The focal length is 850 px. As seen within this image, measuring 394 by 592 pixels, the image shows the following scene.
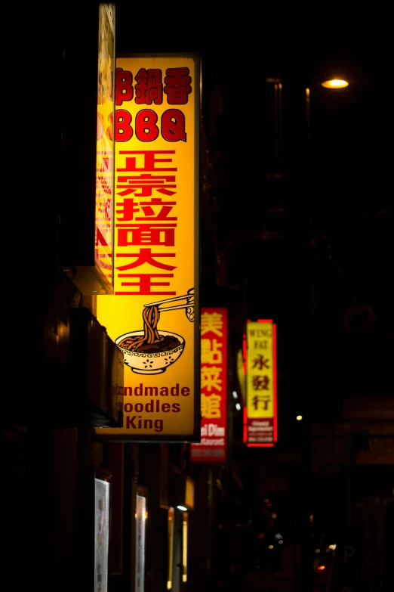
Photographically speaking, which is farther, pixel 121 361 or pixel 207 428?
pixel 207 428

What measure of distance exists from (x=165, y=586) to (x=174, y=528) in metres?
1.74

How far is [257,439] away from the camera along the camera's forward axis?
26016 mm

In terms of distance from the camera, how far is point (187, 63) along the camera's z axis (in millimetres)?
9016

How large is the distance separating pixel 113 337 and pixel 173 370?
0.69m

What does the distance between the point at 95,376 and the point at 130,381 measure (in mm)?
2130

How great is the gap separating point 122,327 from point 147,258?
74cm

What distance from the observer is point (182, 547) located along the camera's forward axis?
17344 mm

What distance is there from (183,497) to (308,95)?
8.87 metres

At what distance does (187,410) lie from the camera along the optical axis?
8.48 m

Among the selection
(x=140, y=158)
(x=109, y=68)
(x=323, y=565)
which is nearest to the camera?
(x=109, y=68)

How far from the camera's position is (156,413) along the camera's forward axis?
8.45 metres

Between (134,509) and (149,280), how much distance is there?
3.58 m

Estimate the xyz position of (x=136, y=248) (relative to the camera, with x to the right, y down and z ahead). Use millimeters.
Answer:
(-602, -477, 8562)

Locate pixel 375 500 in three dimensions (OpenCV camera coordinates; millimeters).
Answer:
(3456, 3961, 16516)

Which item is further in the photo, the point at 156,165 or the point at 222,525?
the point at 222,525

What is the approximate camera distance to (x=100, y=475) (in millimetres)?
8516

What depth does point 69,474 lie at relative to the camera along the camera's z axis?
7.20m

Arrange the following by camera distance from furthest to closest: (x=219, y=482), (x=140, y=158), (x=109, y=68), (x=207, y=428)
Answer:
(x=219, y=482) → (x=207, y=428) → (x=140, y=158) → (x=109, y=68)

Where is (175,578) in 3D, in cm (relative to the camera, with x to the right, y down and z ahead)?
(-42, 557, 1684)

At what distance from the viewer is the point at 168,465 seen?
15.5m

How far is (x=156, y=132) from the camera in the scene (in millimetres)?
8797

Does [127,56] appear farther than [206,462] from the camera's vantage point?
No
